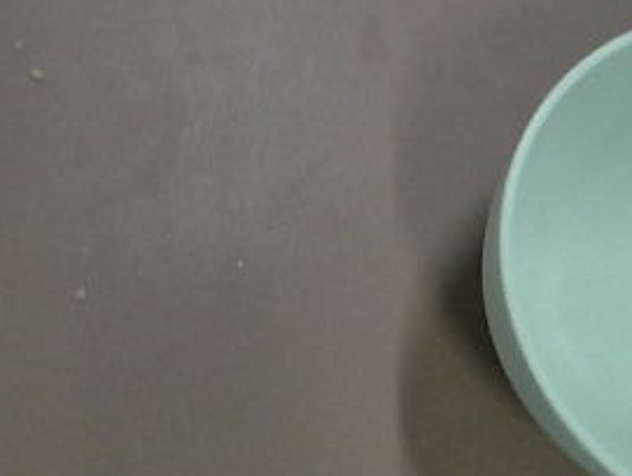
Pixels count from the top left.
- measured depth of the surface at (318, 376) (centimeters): 31
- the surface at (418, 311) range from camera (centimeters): 32
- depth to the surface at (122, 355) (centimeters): 30
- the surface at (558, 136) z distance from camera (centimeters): 30
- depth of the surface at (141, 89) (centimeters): 32
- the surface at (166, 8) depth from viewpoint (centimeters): 33
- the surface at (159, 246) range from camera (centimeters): 31
